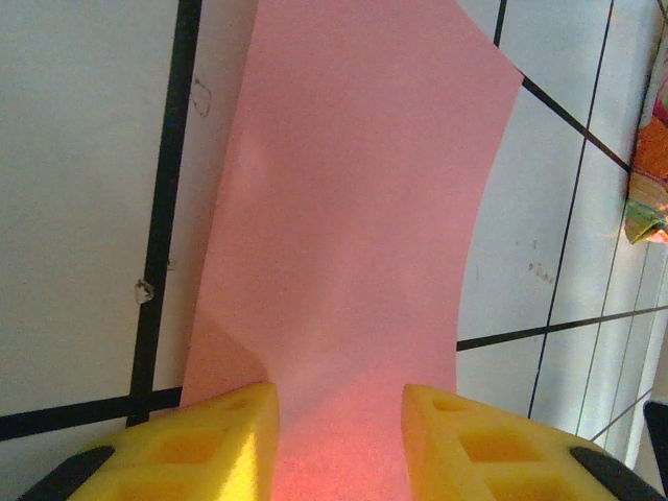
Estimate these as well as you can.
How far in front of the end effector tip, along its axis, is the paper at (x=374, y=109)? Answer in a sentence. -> Along the gripper's pointing direction, the paper at (x=374, y=109) lies ahead of the fingertips by 3.8 cm.
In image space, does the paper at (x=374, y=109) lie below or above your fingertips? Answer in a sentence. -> The paper at (x=374, y=109) appears above the fingertips in the picture.
